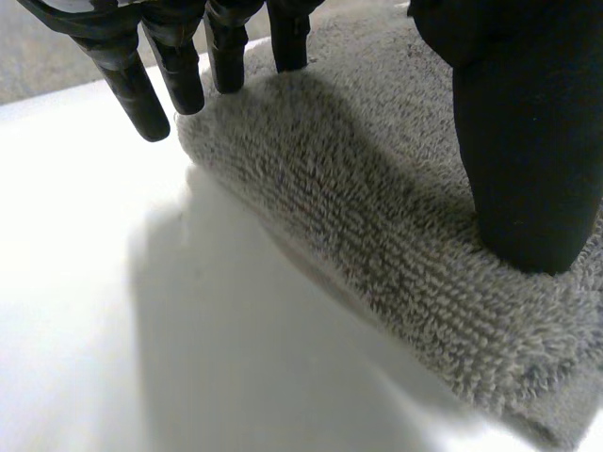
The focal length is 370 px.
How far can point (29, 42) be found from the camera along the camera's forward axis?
1.746 ft

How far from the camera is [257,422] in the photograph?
0.762 feet

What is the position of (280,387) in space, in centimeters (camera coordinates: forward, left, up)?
(24.6, 1.5, -10.6)

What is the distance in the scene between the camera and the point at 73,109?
50.3 centimetres

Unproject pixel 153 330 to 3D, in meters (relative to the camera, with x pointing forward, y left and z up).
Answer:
(0.278, 0.113, -0.077)

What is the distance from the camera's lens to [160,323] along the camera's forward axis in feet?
0.92

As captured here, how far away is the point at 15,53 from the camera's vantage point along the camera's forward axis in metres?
0.53

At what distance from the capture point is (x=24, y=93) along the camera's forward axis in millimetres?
559

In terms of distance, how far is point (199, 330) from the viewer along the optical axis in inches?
10.87

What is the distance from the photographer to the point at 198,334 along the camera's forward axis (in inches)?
10.78

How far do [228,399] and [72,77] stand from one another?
22.49 inches

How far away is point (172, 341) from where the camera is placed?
27.2 centimetres

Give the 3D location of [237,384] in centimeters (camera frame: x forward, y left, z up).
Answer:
(24.9, 4.4, -10.5)
